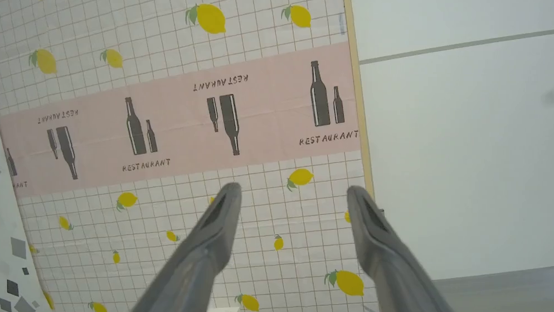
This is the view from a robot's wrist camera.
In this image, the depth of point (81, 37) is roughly 90.5 centimetres.
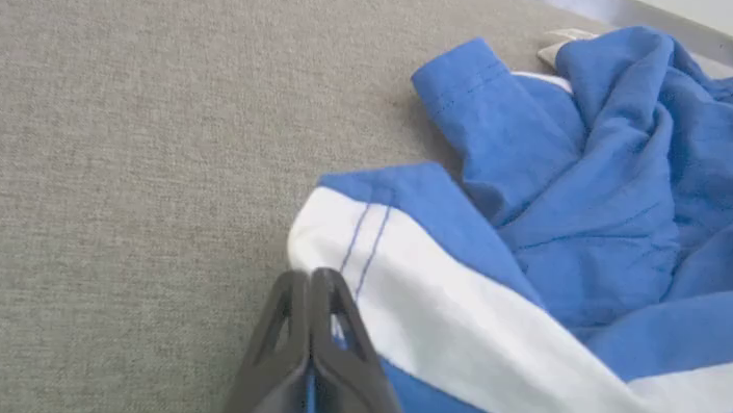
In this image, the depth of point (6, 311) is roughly 12.5 centimetres.
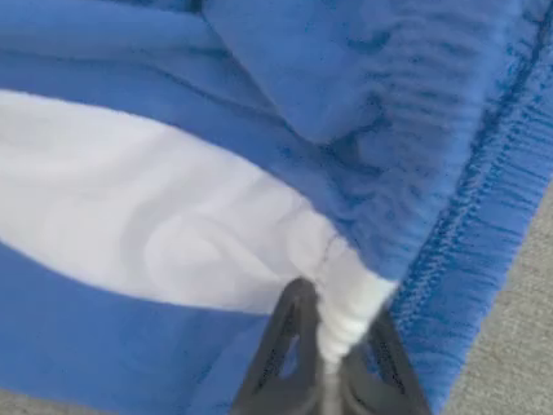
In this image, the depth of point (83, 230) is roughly 12.3 centimetres.
